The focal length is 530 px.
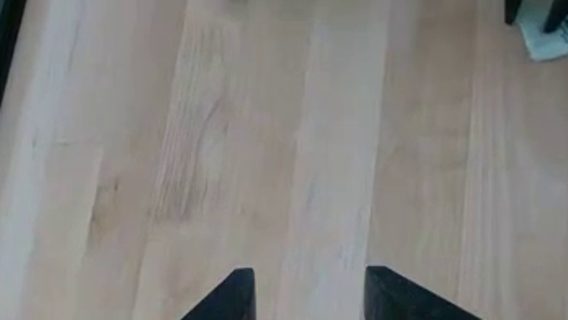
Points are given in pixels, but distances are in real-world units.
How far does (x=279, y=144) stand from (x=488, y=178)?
11.8 cm

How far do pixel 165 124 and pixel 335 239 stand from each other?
5.59 inches

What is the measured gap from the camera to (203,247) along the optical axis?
0.319 metres

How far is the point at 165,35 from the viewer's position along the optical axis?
37.7 cm

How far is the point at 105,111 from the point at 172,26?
7.7 cm

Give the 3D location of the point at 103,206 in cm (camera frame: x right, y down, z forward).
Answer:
(-12.4, 3.2, 35.4)

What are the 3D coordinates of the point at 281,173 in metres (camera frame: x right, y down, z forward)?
(-0.002, 0.009, 0.315)

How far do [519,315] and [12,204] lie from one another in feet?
1.129

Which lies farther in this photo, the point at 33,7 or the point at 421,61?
the point at 33,7

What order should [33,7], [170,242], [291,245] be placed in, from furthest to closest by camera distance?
[33,7] > [170,242] > [291,245]

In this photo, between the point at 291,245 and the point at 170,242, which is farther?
the point at 170,242

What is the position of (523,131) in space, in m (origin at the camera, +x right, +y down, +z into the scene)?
(0.121, -0.014, 0.275)

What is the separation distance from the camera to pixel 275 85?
1.095ft

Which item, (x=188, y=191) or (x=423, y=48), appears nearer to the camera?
(x=423, y=48)

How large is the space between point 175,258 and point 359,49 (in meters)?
0.169

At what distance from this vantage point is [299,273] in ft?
0.962

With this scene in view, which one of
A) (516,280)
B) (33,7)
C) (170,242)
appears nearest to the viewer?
(516,280)

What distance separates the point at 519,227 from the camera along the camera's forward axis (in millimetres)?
262

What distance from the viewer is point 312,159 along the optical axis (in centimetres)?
31.1

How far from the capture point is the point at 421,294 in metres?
0.090

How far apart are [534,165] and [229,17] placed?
21.1 cm

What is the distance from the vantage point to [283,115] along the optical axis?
12.83 inches

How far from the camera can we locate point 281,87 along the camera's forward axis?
33.2 cm
